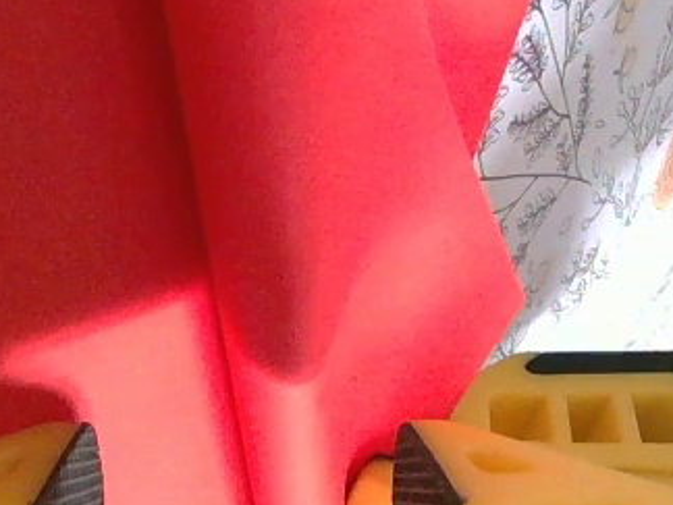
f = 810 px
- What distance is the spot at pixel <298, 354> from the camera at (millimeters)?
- 100mm
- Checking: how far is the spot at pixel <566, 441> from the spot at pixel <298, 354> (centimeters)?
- 6.5cm
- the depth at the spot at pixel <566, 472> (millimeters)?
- 80mm
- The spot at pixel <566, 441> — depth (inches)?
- 5.7in
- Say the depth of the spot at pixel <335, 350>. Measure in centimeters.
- 10.7cm
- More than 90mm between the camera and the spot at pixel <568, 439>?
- yes
